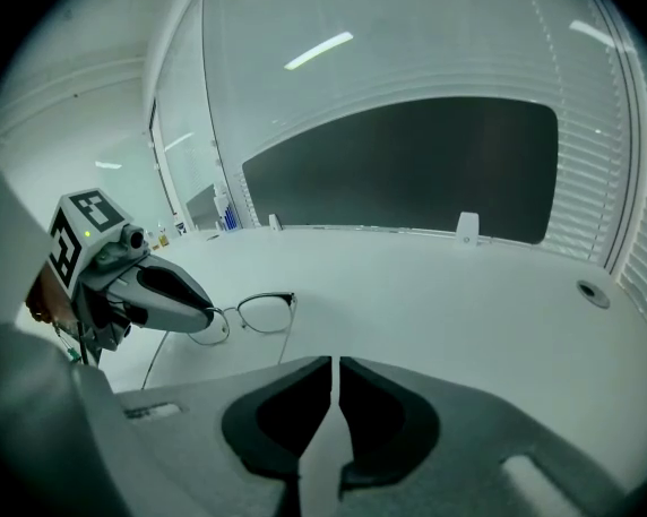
How far is the spot at pixel (325, 182) from the dark panel located at (403, 163) (centimetres)? 18.4 cm
Estimate how far the spot at pixel (302, 250) lies from the spot at pixel (236, 317) in the physical scene. Answer in centimetres. 19.5 cm
The dark panel located at (403, 163) — depth (centimetres)? 27.1 cm
whats closer to the camera the spot at pixel (236, 317) or the spot at pixel (325, 182) The spot at pixel (236, 317)
